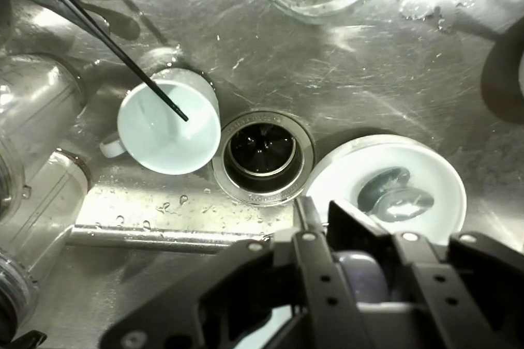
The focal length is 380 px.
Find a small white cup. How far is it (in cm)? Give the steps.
Position in the image: (172, 145)
Endpoints: (121, 105), (220, 135)
Size in pixels = √((220 - 121)² + (135 - 105)²) = 103 px
Physical size ≈ 8.6 cm
Distance = focal length × physical size / size in pixels = 380 × 8.6 / 103 = 31.7 cm
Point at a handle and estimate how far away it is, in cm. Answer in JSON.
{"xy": [113, 149], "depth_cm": 34.2}
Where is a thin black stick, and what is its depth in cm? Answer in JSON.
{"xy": [85, 18], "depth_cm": 27.6}
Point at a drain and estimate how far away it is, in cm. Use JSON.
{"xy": [264, 156], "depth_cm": 45.0}
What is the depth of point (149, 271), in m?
0.473
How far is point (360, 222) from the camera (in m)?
0.142
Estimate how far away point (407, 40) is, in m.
0.354
